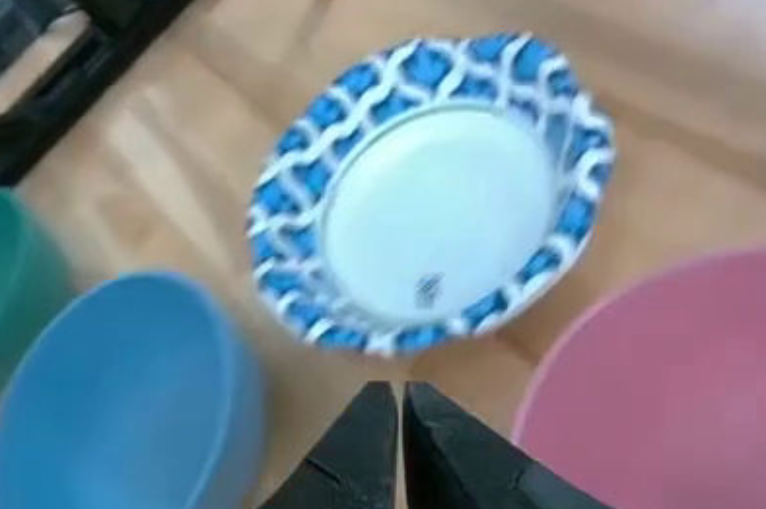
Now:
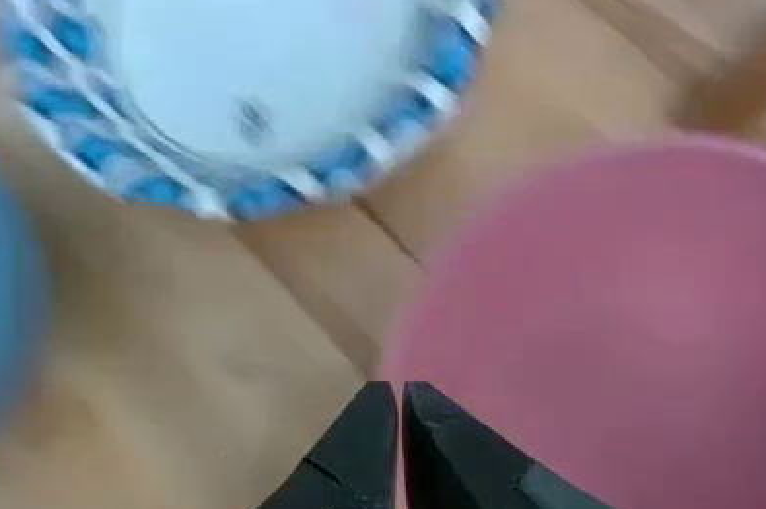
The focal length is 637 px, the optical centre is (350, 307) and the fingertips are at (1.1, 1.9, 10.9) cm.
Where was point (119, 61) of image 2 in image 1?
[331, 254]
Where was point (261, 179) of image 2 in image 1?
[420, 322]
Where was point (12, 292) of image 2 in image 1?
[231, 408]
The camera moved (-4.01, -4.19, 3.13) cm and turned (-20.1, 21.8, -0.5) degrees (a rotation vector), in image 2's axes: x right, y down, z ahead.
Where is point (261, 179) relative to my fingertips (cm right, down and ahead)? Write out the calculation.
In image 1: (420, 322)
Lens distortion: small
Corrected for the turn = (420, 322) rotated by (20.1, -21.8, 0.5) degrees = (168, 84)
Disparity in y = 84 - 179 = -95 px
Pixels from centre = 84 - 307 = -223 px
Depth = (focal length × move down - pixels from centre × move ahead) / disparity = (637 × (-4.19) - (-223) × 3.13) / (-95) = (-2669.03 - (-697.99)) / (-95) = -1971.04 / (-95) = 20.7 cm
Right of the camera = (x - centre x) × depth / focal length = (261 - 350) × 20.7 / 637 = -2.9 cm
Down from the camera = (y - centre y) × depth / focal length = (179 - 307) × 20.7 / 637 = -4.2 cm
From the fingertips = (right, down, depth) - fingertips = (-2.9, -4.2, 20.7) - (1.1, 1.9, 10.9) = (-4.0, -6.1, 9.8) cm
If I closed now, would that point be between the fingertips? no
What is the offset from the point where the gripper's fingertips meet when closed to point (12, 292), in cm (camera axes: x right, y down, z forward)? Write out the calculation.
In image 1: (231, 408)
Lens distortion: small
Corrected for the turn = (231, 408) rotated by (20.1, -21.8, 0.5) degrees = (-58, 175)
Disparity in y = 175 - 292 = -117 px
Pixels from centre = 175 - 307 = -132 px
Depth = (focal length × move down - pixels from centre × move ahead) / disparity = (637 × (-4.19) - (-132) × 3.13) / (-117) = (-2669.03 - (-413.16)) / (-117) = -2255.87 / (-117) = 19.3 cm
Right of the camera = (x - centre x) × depth / focal length = (12 - 350) × 19.3 / 637 = -10.2 cm
Down from the camera = (y - centre y) × depth / focal length = (292 - 307) × 19.3 / 637 = -0.5 cm
From the fingertips = (right, down, depth) - fingertips = (-10.2, -0.5, 19.3) - (1.1, 1.9, 10.9) = (-11.3, -2.4, 8.4) cm
If I closed now, would that point be between the fingertips? no
